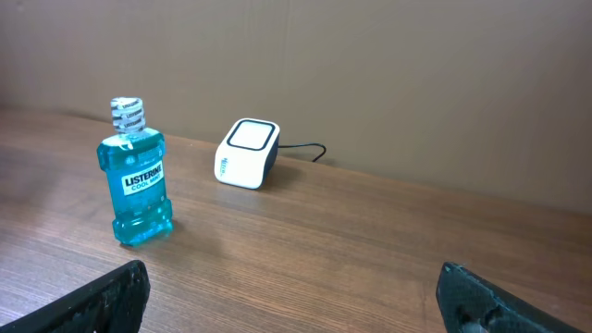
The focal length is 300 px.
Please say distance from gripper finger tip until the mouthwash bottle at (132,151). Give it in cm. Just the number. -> 29.2
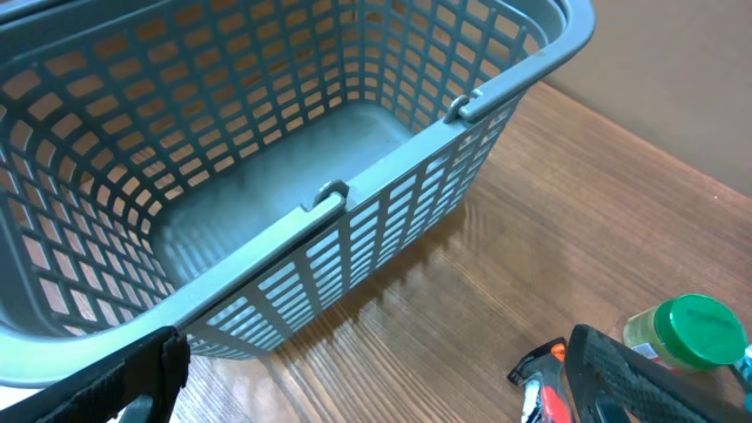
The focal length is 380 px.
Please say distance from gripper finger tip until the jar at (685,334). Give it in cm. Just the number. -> 39.3
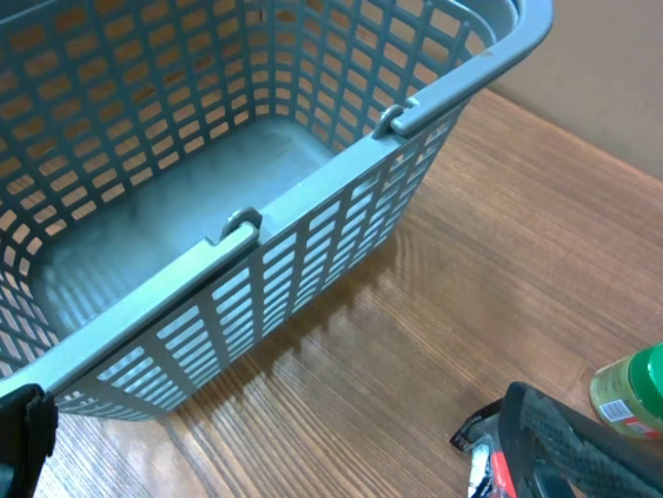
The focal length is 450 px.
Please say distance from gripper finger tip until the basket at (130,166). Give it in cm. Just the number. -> 44.0
